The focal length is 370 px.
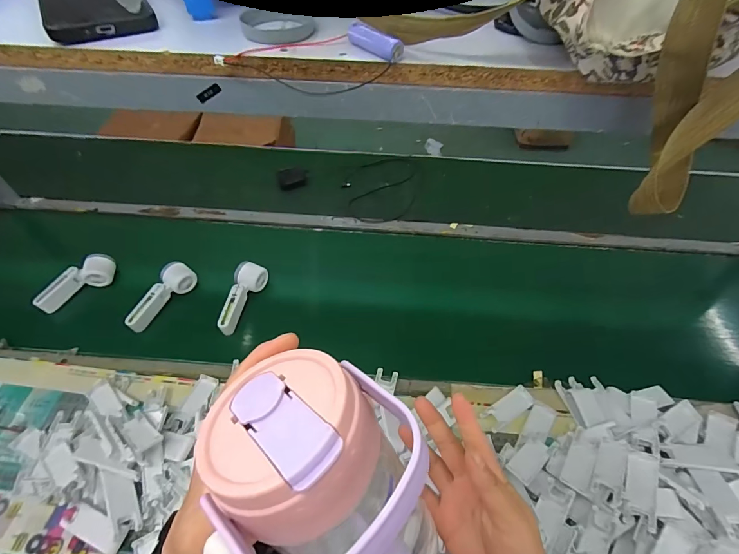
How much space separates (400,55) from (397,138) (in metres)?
2.312

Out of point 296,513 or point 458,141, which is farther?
point 458,141

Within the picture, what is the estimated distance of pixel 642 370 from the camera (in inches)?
42.58

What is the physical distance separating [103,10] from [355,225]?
69.8 centimetres

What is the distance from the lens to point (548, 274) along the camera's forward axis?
105.8 cm

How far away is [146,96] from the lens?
11.87 inches

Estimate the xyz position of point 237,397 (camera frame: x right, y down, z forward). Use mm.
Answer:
(-68, 62, 191)

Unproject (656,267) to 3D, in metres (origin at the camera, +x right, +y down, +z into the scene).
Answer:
(0.761, -0.026, 0.975)

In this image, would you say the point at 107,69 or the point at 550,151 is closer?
the point at 107,69

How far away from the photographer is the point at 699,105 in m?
0.238

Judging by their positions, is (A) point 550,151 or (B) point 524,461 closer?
(B) point 524,461

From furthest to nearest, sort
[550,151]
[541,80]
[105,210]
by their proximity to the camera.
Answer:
[550,151]
[105,210]
[541,80]

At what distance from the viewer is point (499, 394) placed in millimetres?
685

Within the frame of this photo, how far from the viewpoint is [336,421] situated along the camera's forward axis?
158mm

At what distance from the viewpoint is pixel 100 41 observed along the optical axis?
0.290m

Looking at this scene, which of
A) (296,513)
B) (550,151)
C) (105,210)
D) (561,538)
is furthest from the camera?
(550,151)

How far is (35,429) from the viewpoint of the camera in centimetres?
62.0

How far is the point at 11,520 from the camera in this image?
55.8cm

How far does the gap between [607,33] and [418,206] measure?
0.800 metres

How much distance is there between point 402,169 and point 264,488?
3.517ft

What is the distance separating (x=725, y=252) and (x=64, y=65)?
1321 millimetres

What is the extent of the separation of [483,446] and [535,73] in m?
0.289

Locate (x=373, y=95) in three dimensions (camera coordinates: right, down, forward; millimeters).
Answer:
(3, -144, 291)
